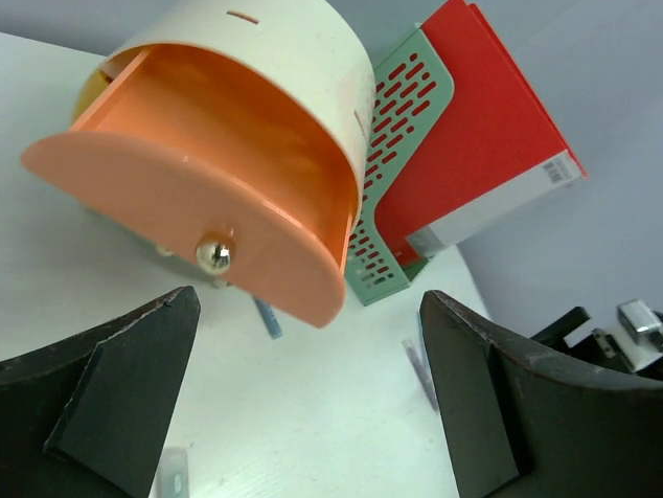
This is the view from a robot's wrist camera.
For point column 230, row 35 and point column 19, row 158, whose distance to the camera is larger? Looks like point column 19, row 158.
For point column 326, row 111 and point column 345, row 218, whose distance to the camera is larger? Looks like point column 345, row 218.
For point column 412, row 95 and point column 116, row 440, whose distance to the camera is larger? Looks like point column 412, row 95.
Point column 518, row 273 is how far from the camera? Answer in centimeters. It's about 87.9 centimetres away.
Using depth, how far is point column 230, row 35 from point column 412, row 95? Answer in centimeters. Around 25.5 centimetres.
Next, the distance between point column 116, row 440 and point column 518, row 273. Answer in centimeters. Just about 90.5 centimetres.
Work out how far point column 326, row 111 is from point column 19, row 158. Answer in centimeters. ~30.5 centimetres
